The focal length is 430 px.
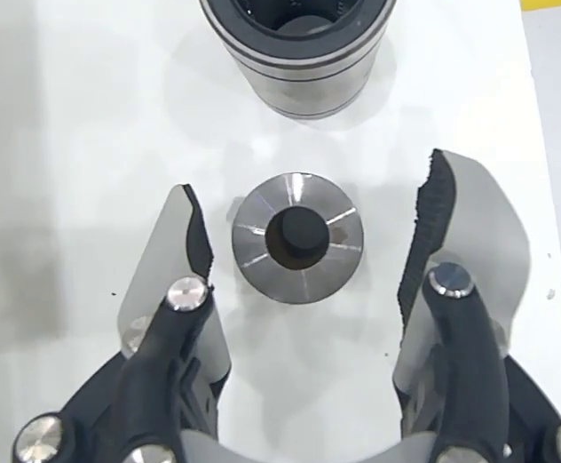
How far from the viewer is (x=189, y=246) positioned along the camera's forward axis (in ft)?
0.335

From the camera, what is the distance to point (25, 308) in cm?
18.7

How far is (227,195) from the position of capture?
171mm

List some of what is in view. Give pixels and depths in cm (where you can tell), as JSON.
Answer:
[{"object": "small steel collet", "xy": [298, 246]}, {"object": "upright ball bushing", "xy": [298, 0], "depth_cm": 14.5}]

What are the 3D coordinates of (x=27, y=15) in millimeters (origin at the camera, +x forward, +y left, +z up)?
(176, 108, 91)

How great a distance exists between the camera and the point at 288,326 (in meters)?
0.172

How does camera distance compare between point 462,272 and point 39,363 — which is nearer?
point 462,272

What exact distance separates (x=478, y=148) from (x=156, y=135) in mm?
129

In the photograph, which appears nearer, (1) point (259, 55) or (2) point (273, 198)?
(1) point (259, 55)

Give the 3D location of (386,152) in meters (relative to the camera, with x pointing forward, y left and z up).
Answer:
(0.161, -0.040, 0.031)

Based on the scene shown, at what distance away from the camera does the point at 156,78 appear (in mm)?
171

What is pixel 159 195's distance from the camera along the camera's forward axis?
17.5 centimetres

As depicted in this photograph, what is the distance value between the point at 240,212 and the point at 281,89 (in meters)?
0.043

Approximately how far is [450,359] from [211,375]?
0.049m

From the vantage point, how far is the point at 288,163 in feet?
0.547

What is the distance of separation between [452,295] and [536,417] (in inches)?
1.02

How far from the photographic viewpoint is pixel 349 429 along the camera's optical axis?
0.173 m

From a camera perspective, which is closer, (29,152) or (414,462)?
(414,462)
